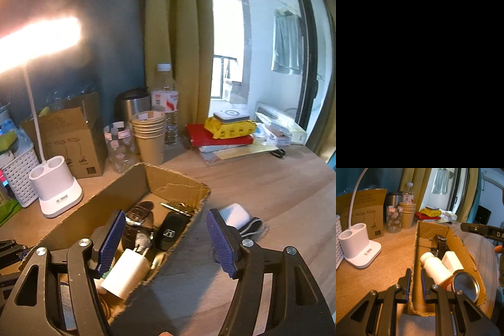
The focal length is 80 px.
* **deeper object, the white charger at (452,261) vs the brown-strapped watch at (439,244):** the brown-strapped watch
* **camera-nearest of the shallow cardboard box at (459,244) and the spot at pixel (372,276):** the spot at pixel (372,276)
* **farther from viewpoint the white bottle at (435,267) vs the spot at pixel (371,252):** the spot at pixel (371,252)
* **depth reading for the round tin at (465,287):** 0.096 m
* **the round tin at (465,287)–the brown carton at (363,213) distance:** 0.298 m
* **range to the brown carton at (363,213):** 0.172 m
